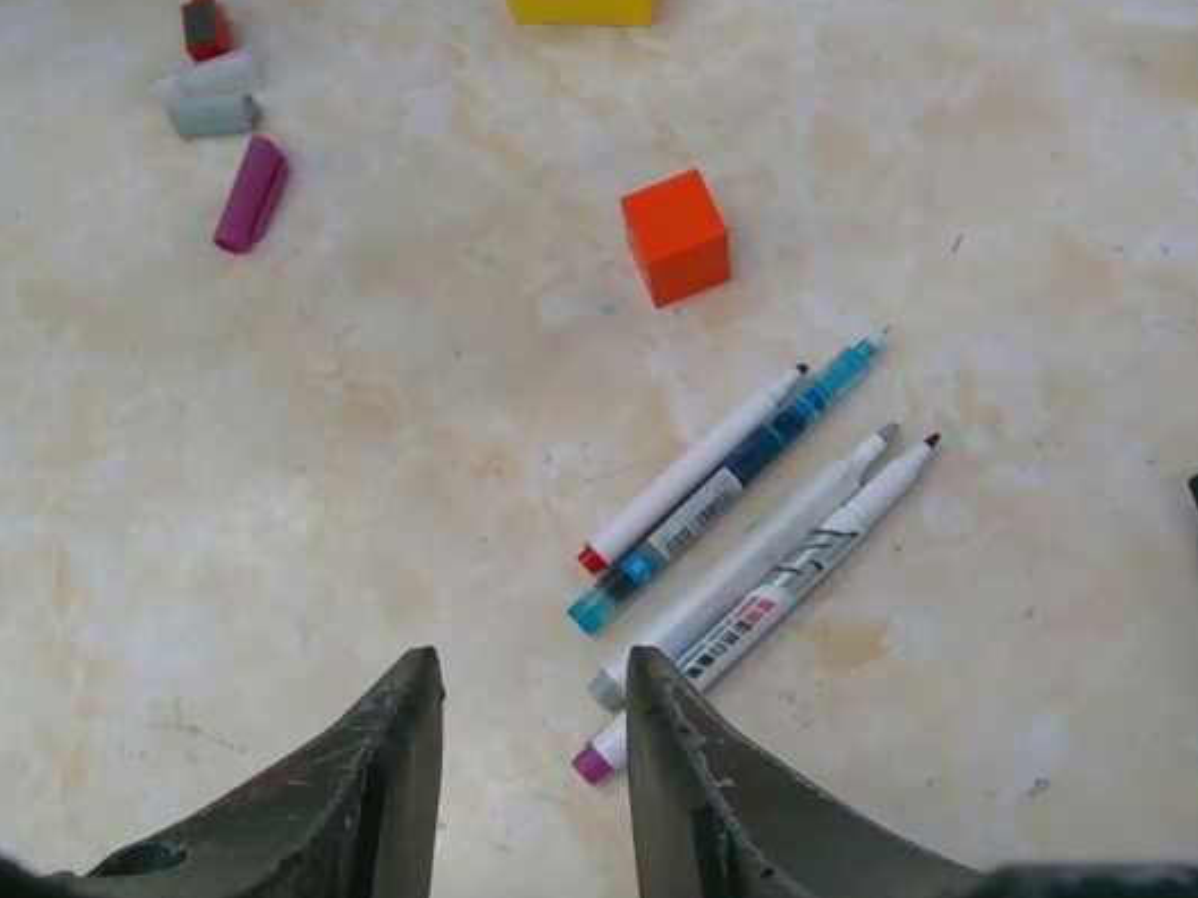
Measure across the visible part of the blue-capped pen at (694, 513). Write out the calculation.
Actual span ≈ 11.8 cm
Opposite edges: (578, 625), (878, 339)
Apparent span = sqrt((878 - 578)^2 + (625 - 339)^2) = 414 px
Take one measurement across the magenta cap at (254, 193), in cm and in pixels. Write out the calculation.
Actual span ≈ 4.1 cm
Opposite edges: (231, 250), (274, 145)
Apparent span = sqrt((274 - 231)^2 + (250 - 145)^2) = 113 px
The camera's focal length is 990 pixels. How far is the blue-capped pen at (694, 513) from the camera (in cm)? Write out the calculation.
Distance = focal length * actual span / apparent span = 990 * 11.8 / 414 = 28.2 cm
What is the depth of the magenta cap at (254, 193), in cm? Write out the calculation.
Distance = focal length * actual span / apparent span = 990 * 4.1 / 113 = 35.9 cm
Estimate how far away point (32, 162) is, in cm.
36.7
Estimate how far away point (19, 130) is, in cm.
37.4
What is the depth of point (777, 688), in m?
0.26
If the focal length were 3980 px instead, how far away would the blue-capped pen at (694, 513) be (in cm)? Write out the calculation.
Distance = focal length * actual span / apparent span = 3980 * 11.8 / 414 = 113.4 cm
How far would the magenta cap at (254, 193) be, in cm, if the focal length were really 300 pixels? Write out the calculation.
Distance = focal length * actual span / apparent span = 300 * 4.1 / 113 = 10.9 cm
